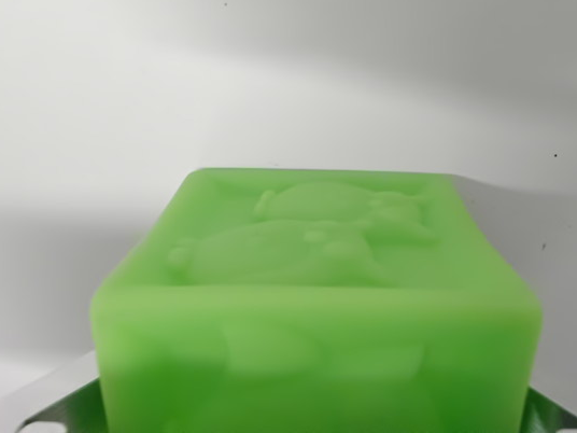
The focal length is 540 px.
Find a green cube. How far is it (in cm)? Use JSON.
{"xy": [286, 301], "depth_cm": 6.7}
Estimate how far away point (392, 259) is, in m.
0.079
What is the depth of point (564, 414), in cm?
8.0
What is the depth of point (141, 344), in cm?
6.8
